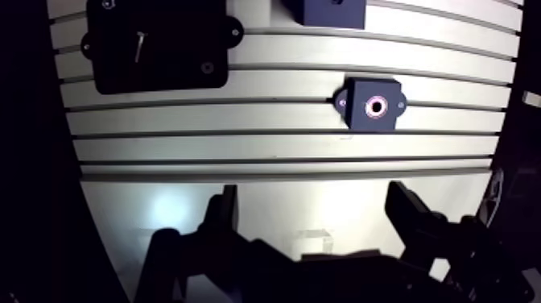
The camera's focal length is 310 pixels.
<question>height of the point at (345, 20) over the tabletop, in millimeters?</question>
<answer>roughly 74 millimetres</answer>
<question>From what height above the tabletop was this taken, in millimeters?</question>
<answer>roughly 432 millimetres</answer>
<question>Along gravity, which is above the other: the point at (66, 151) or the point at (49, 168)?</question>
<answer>the point at (49, 168)</answer>
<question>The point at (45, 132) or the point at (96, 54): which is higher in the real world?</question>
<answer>the point at (45, 132)</answer>
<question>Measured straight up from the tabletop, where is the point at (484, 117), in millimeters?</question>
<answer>roughly 0 millimetres</answer>
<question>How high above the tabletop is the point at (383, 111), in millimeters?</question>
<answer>roughly 25 millimetres</answer>
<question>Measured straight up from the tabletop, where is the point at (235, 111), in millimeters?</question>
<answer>roughly 0 millimetres</answer>
